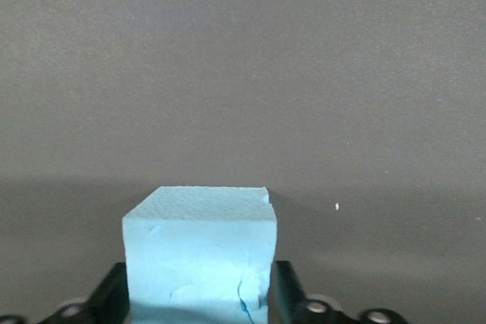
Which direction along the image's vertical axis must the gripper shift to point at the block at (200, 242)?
Needs to go up.
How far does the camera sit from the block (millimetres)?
Its depth is about 125 millimeters.
